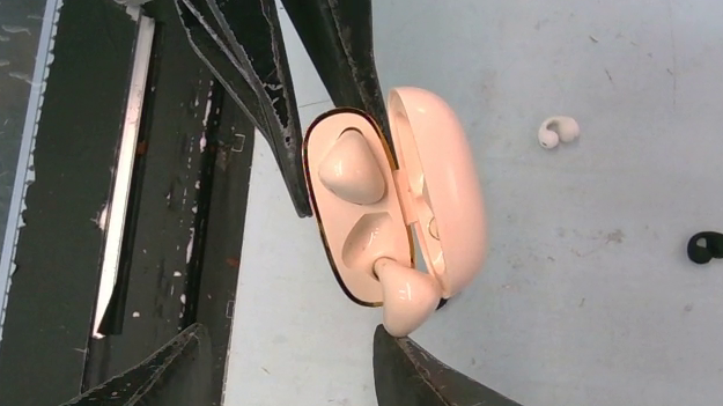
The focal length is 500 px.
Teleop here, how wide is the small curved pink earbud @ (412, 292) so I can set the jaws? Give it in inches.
0.6

